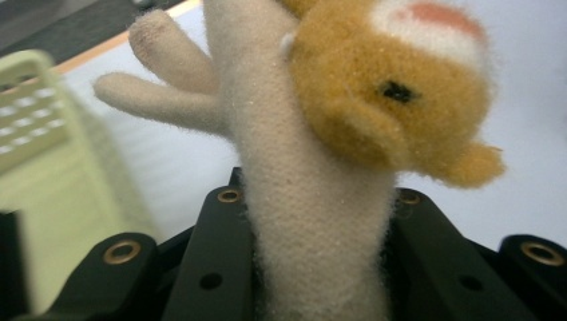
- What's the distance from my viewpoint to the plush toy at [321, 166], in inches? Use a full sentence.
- The camera sees the plush toy at [321, 166] at a depth of 2.6 in.
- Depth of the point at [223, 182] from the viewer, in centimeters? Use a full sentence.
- The range from the camera to the point at [223, 182] is 25.2 cm.
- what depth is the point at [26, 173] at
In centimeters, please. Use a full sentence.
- The camera sees the point at [26, 173] at a depth of 25.7 cm.
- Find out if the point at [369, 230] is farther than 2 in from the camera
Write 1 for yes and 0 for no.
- 1
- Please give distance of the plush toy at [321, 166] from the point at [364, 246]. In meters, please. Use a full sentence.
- The distance of the plush toy at [321, 166] from the point at [364, 246] is about 0.022 m.
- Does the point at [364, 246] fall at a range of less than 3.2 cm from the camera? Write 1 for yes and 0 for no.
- 0
